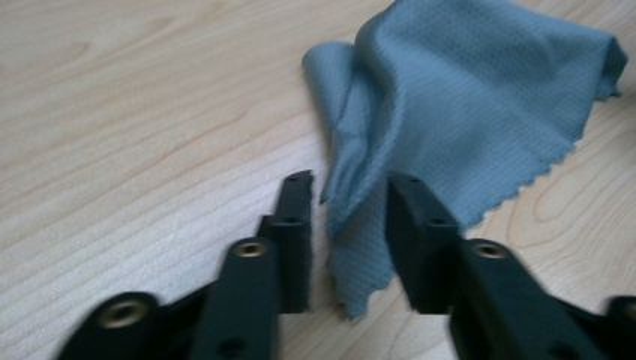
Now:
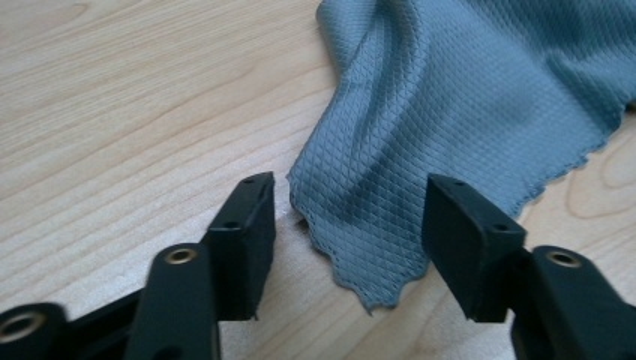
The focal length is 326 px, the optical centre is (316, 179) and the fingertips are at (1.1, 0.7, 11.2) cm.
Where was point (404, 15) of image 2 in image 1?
[382, 72]
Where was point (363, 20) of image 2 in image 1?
[344, 71]
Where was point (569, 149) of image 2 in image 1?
[507, 182]
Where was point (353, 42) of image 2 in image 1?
[338, 93]
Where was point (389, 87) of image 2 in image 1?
[377, 133]
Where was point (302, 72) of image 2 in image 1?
[290, 116]
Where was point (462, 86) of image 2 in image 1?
[432, 126]
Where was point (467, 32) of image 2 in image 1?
[436, 79]
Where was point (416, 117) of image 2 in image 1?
[398, 154]
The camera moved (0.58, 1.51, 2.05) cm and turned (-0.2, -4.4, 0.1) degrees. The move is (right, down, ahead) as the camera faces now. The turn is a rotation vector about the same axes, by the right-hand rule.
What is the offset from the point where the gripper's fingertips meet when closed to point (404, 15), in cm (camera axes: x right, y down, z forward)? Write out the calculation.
Match in image 1: (382, 72)
Lens distortion: small
Without the rotation = (382, 72) rotated by (0.2, 4.4, -0.1) degrees = (408, 69)
Shift in y = 69 - 15 = 54 px
Pixels from centre = 69 - 179 = -110 px
Depth = (focal length * move down - pixels from centre * move ahead) / shift = (326 * 1.51 - (-110) * 2.05) / 54 = (492.26 - (-225.5)) / 54 = 717.76 / 54 = 13.3 cm
Right of the camera = (x - centre x) * depth / focal length = (404 - 316) * 13.3 / 326 = 3.6 cm
Down from the camera = (y - centre y) * depth / focal length = (15 - 179) * 13.3 / 326 = -6.7 cm
From the fingertips = (right, down, depth) - fingertips = (3.6, -6.7, 13.3) - (1.1, 0.7, 11.2) = (2.5, -7.4, 2.1) cm
Between the fingers? no
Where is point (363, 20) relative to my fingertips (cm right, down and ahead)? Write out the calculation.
Match in image 1: (344, 71)
Lens distortion: small
Without the rotation = (344, 71) rotated by (0.2, 4.4, -0.1) degrees = (369, 69)
Shift in y = 69 - 20 = 49 px
Pixels from centre = 69 - 179 = -110 px
Depth = (focal length * move down - pixels from centre * move ahead) / shift = (326 * 1.51 - (-110) * 2.05) / 49 = (492.26 - (-225.5)) / 49 = 717.76 / 49 = 14.6 cm
Right of the camera = (x - centre x) * depth / focal length = (363 - 316) * 14.6 / 326 = 2.1 cm
Down from the camera = (y - centre y) * depth / focal length = (20 - 179) * 14.6 / 326 = -7.1 cm
From the fingertips = (right, down, depth) - fingertips = (2.1, -7.1, 14.6) - (1.1, 0.7, 11.2) = (1.0, -7.8, 3.4) cm
Between the fingers? no
